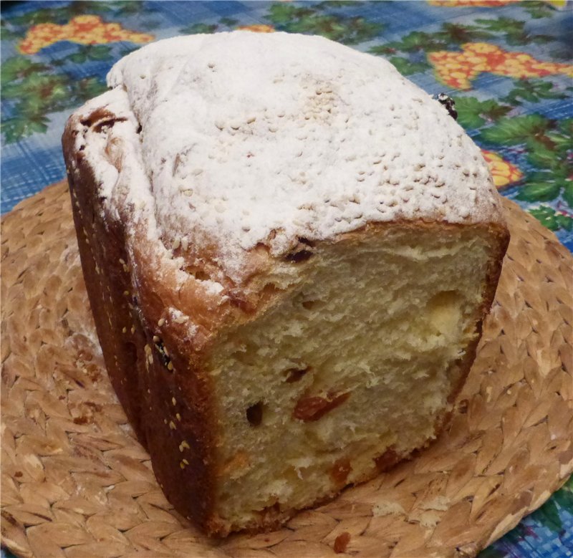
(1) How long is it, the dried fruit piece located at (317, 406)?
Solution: I make the dried fruit piece located at (317, 406) about 25 mm.
